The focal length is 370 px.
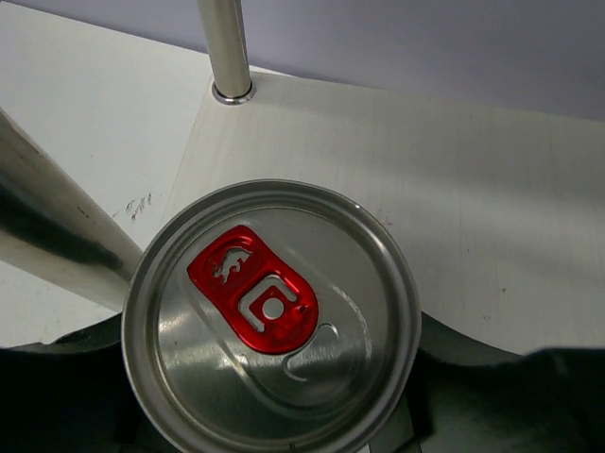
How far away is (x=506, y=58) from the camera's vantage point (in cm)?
27.6

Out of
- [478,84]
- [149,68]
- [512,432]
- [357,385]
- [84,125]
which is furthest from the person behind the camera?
[149,68]

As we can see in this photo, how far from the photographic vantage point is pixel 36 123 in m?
0.324

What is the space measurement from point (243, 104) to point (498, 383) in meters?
0.243

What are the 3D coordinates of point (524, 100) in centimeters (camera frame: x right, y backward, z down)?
(18.4, -30.1, -10.6)

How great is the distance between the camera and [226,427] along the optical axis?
0.069m

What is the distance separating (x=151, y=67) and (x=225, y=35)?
0.603ft

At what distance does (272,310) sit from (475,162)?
215mm

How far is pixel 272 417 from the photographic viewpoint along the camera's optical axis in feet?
0.228

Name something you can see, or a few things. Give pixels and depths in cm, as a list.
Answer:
- upright can (272,316): 7.6 cm
- shelf leg (225,48): 21.5 cm

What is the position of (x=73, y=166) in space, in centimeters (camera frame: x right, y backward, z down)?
(-19.1, -30.8, -5.2)

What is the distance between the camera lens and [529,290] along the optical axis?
21.0 centimetres

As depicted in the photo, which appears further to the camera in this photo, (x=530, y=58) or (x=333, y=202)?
(x=530, y=58)

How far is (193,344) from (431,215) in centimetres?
18.5

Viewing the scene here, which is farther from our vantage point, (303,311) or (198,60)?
(198,60)

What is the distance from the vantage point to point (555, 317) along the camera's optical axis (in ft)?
0.670

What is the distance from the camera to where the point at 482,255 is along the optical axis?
0.713 ft

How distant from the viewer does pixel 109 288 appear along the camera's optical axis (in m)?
0.117
